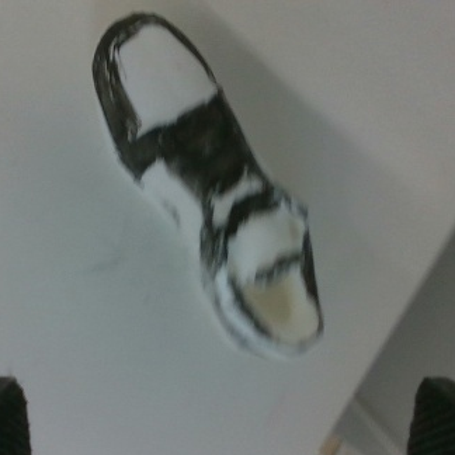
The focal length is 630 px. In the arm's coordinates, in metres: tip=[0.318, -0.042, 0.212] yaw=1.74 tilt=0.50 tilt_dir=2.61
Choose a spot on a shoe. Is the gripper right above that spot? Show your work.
Shoe: at (209, 183)
Where the gripper would land: (68, 335)
Offset right in the picture: about 0.044 m
Offset up in the picture: about 0.064 m
Picture right, in the arm's axes = (cos(yaw), sin(yaw)) = (cos(1.74), sin(1.74)) = (-0.168, 0.986)
Picture up, in the arm's axes = (-sin(yaw), cos(yaw)) = (-0.986, -0.168)
Move = offset right * picture right + offset up * picture up = 0.044 * (-0.168, 0.986) + 0.064 * (-0.986, -0.168) = (-0.070, 0.033) m
Goal = tip + move = (0.318, -0.042) + (-0.070, 0.033) = (0.248, -0.009) m
Length of the move = sqrt((-0.070)^2 + 0.033^2) = 0.077 m
Lined up (within 0.02 m)? 0.077 >= 0.02, so no
